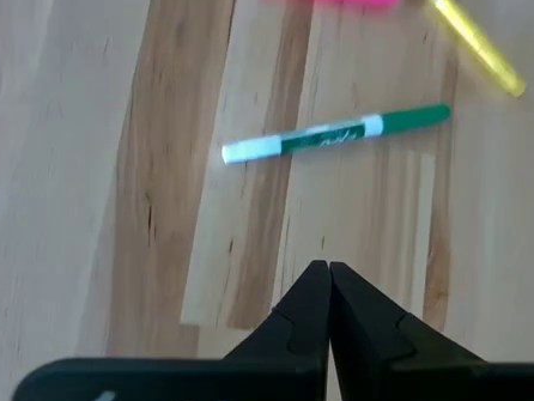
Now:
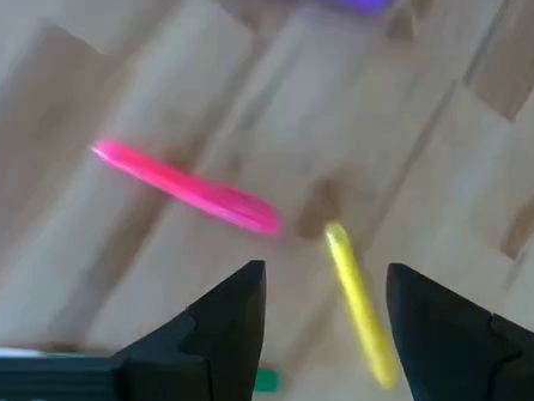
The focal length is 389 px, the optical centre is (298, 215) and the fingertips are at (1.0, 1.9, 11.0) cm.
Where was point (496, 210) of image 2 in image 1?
out of view
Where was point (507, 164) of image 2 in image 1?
out of view
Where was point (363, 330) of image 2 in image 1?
[483, 56]
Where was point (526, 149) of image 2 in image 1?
out of view
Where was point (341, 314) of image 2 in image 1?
[463, 53]
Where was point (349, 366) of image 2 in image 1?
[485, 90]
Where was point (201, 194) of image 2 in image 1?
out of view
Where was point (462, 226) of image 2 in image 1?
out of view
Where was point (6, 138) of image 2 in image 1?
out of view
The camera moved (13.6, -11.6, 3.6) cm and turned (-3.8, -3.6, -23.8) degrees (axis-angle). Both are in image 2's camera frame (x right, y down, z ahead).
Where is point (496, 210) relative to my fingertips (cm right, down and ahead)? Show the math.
Match in image 1: out of view, so can't triangulate
Depth by eye ≈ 21.3 cm
Right of the camera = (x - centre x) · depth / focal length = (496 - 298) · 21.3 / 389 = 10.8 cm
Down from the camera = (y - centre y) · depth / focal length = (210 - 215) · 21.3 / 389 = -0.3 cm
Offset = (right, down, depth) - fingertips = (10.8, -0.3, 21.3) - (1.0, 1.9, 11.0) = (9.8, -2.2, 10.3) cm
Between the fingers? no
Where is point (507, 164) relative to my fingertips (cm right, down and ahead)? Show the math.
Match in image 1: out of view, so can't triangulate
Depth by eye ≈ 21.3 cm
Right of the camera = (x - centre x) · depth / focal length = (507 - 298) · 21.3 / 389 = 11.4 cm
Down from the camera = (y - centre y) · depth / focal length = (164 - 215) · 21.3 / 389 = -2.8 cm
Offset = (right, down, depth) - fingertips = (11.4, -2.8, 21.3) - (1.0, 1.9, 11.0) = (10.4, -4.7, 10.3) cm
Between the fingers? no
